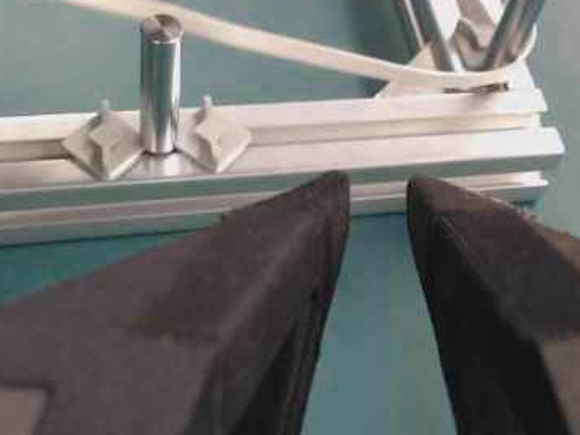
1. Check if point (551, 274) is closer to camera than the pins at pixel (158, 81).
Yes.
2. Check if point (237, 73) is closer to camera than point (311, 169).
No.
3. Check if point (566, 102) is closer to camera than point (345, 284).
No.
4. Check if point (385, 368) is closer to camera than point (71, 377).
No.
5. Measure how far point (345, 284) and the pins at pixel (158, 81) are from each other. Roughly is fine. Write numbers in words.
Ten centimetres.
